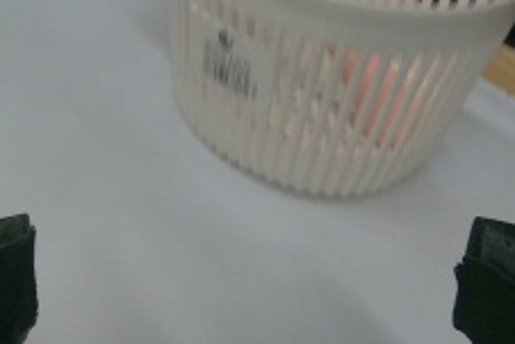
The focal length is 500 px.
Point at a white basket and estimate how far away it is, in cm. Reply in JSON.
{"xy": [329, 71], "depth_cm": 18.5}
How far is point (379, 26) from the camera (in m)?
0.167
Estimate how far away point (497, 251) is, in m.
0.082
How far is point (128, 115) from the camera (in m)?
0.276
